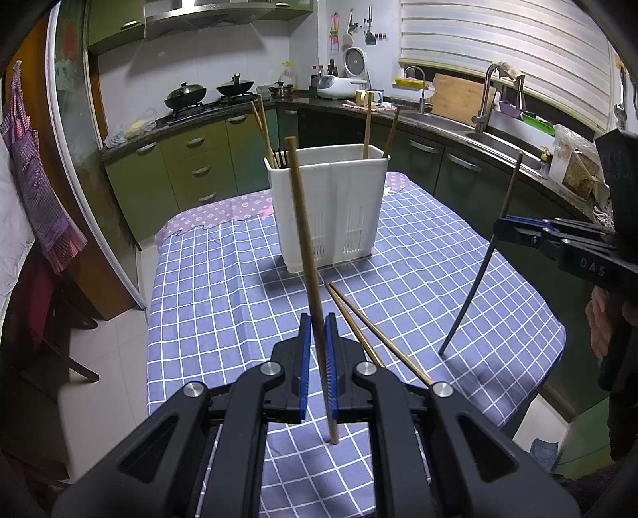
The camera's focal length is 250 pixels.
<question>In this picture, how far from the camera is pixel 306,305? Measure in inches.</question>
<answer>12 inches</answer>
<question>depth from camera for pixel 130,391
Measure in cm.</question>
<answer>79 centimeters</answer>
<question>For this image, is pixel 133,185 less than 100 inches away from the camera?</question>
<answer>yep</answer>
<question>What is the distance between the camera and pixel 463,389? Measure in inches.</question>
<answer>8 inches</answer>
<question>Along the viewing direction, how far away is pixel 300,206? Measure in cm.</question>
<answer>11 centimeters</answer>
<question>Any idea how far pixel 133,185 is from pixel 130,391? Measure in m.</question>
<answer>1.24 meters</answer>
